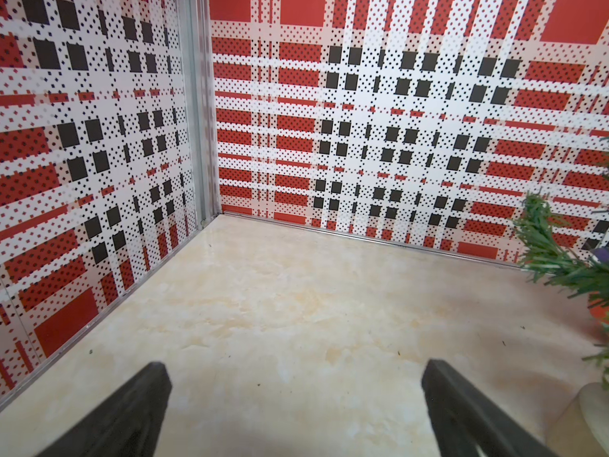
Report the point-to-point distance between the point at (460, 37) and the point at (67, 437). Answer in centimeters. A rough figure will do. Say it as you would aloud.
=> Fifty-two centimetres.
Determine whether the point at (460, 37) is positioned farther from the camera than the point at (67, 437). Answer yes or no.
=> Yes.
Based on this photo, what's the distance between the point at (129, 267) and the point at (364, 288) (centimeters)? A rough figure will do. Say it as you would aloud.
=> Thirty-four centimetres.
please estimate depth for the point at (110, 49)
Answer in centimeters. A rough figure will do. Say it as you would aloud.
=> Thirty centimetres.
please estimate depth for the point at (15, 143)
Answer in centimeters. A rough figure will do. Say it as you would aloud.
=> Twenty-three centimetres.
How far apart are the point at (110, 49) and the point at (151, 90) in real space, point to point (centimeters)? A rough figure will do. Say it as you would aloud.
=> Seven centimetres.
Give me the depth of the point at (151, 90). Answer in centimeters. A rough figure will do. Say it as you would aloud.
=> Thirty-seven centimetres.
